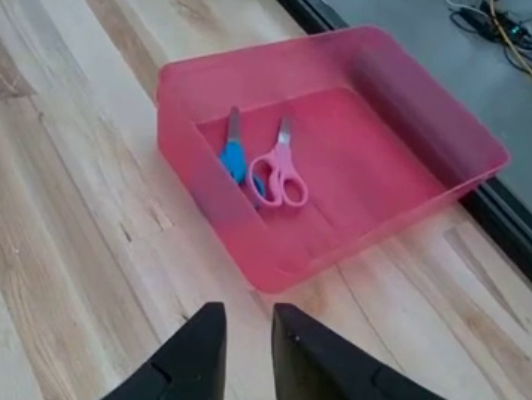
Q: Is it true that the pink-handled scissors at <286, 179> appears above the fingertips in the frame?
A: Yes.
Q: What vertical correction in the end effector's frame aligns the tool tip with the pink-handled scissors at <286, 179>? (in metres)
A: Shift 0.041 metres down.
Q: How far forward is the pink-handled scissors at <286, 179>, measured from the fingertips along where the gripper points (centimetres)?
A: 30.8 centimetres in the pointing direction.
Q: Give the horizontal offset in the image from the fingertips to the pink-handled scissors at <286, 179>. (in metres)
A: It's 0.059 metres right.
